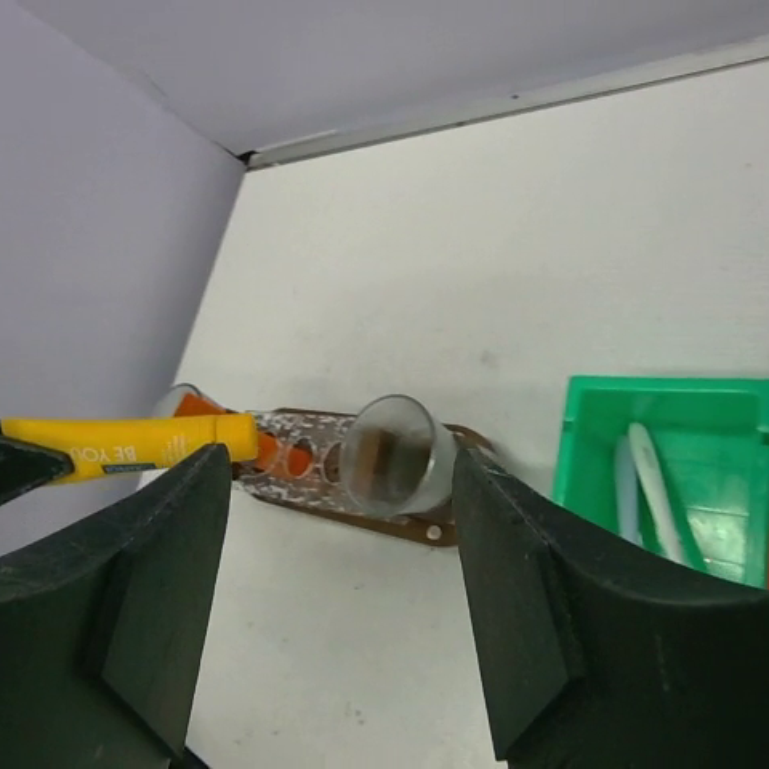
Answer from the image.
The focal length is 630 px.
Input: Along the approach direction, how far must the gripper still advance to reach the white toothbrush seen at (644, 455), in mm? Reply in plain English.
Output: The white toothbrush seen at (644, 455) lies ahead of the gripper tips, along the gripper axis, by 158 millimetres.
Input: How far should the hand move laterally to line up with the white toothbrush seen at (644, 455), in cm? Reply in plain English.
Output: Measured sideways from the fingers, the position of the white toothbrush seen at (644, 455) is 20 centimetres right.
